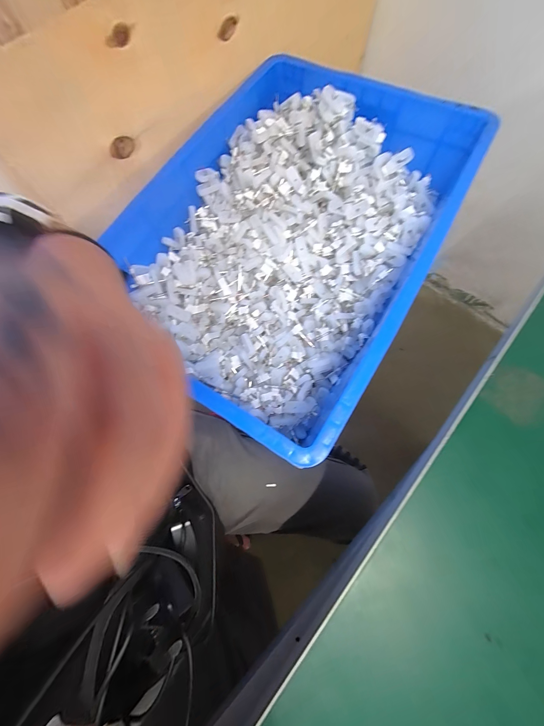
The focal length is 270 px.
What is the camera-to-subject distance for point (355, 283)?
0.50 meters

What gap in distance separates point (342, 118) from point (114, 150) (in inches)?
14.46

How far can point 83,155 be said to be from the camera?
1.302 feet

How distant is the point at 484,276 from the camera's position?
3.015 ft

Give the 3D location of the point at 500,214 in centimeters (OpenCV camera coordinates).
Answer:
(66.5, -43.2, 77.5)

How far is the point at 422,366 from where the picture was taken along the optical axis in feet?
3.06

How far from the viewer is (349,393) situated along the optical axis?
29.9 cm

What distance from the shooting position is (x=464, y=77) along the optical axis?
61.7 centimetres

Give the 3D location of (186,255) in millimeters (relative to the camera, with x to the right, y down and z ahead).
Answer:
(-156, -196, 486)

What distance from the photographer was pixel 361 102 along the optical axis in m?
0.46

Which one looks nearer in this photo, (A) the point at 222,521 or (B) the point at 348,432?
(A) the point at 222,521

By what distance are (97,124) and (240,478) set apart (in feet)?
1.79

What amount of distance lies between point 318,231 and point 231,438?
0.41 metres

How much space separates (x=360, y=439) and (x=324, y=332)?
535 mm

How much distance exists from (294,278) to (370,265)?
135mm

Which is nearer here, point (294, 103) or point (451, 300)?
point (294, 103)

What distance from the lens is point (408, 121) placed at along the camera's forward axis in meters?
0.45

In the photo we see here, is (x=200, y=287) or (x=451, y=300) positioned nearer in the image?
(x=200, y=287)

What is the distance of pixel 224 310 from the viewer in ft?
1.67

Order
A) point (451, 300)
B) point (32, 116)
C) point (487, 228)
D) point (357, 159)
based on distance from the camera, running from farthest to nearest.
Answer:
point (451, 300) → point (487, 228) → point (357, 159) → point (32, 116)

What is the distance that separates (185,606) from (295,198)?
624 mm

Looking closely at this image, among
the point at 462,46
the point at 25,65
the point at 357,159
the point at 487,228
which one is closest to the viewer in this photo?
the point at 25,65

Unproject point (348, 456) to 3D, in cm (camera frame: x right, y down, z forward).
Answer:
(14.8, 18.1, 51.4)
